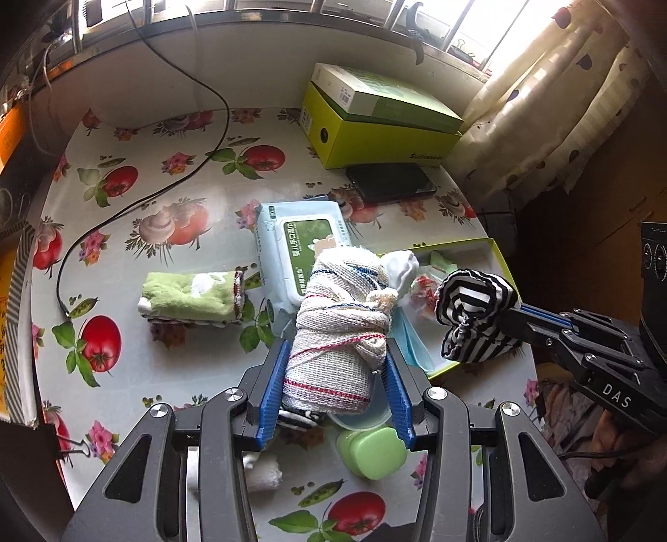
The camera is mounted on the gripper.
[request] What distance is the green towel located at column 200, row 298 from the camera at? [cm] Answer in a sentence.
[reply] It's about 22.2 centimeters away.
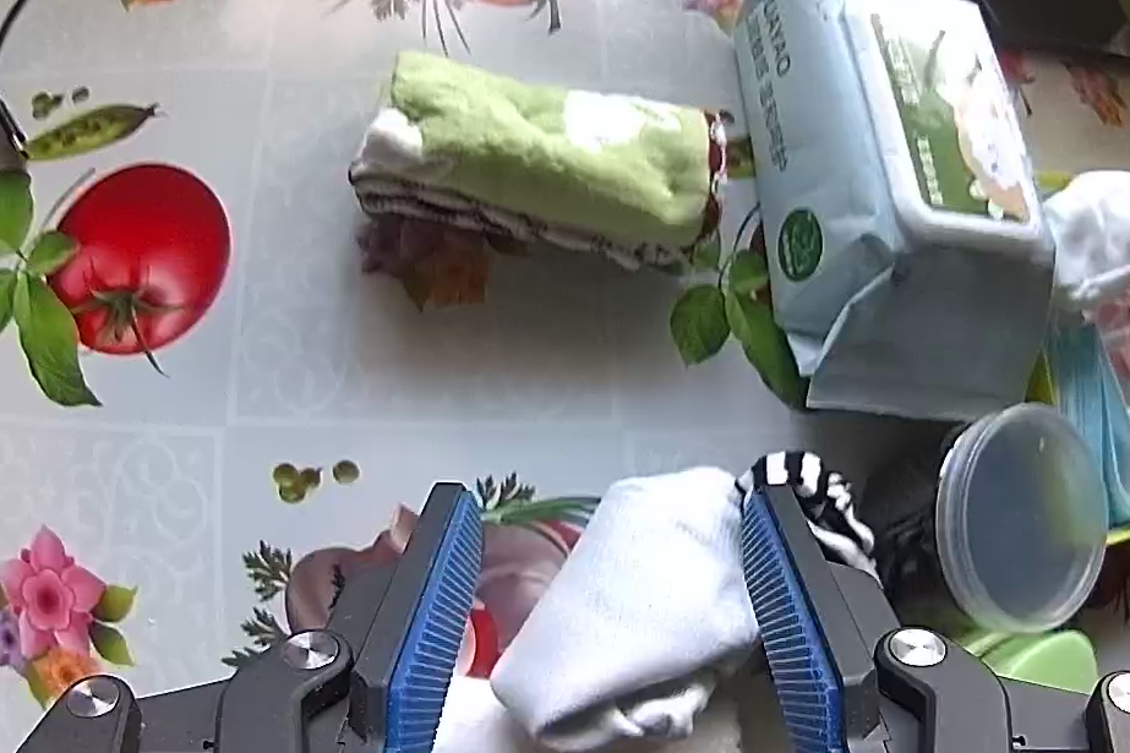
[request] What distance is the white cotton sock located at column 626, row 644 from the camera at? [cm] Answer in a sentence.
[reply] It's about 16.7 centimeters away.
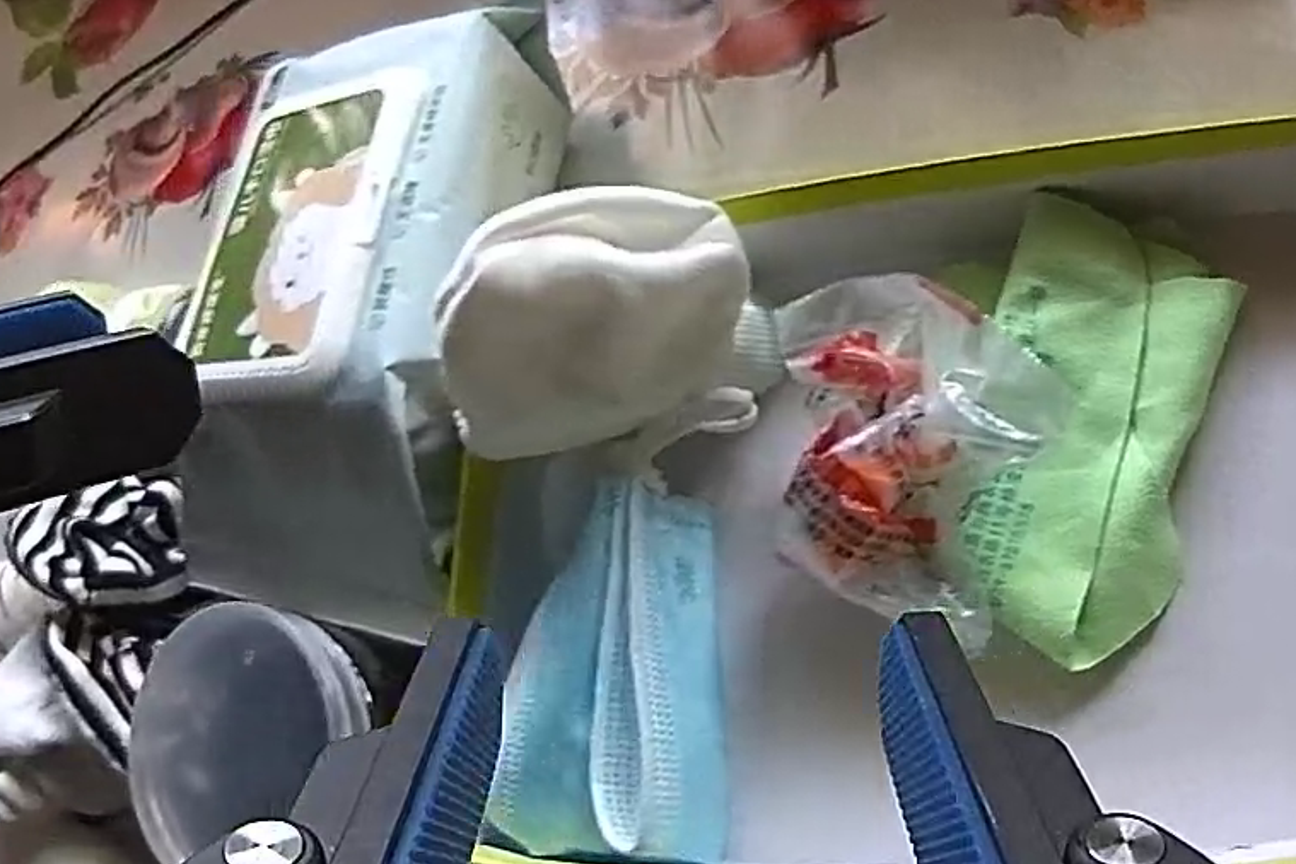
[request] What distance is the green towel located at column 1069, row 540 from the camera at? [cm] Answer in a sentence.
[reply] It's about 20.5 centimeters away.
